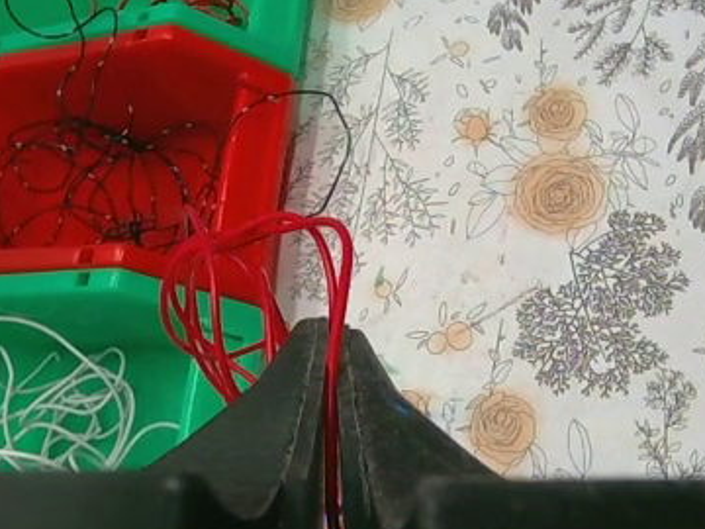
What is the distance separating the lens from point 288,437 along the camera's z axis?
3.49 inches

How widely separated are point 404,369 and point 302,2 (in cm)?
19.9

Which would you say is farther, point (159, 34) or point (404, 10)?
point (404, 10)

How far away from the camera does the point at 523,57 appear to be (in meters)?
0.374

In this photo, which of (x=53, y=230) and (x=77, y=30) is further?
(x=53, y=230)

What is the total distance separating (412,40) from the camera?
1.313ft

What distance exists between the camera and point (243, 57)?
0.362m

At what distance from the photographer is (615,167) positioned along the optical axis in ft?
1.105

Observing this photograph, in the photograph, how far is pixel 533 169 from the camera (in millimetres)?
349

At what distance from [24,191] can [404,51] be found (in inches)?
8.65

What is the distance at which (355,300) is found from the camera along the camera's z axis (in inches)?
13.87

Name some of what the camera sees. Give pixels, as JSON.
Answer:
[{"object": "black wire", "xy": [345, 140]}]

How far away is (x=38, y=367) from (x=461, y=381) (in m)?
0.204

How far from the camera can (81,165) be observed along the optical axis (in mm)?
424

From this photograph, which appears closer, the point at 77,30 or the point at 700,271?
the point at 700,271

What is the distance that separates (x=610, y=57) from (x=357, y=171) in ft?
0.427

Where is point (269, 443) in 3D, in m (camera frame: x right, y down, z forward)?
(-0.009, 0.020, 0.086)

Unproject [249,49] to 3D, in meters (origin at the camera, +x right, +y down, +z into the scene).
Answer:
(-0.050, -0.103, 0.368)
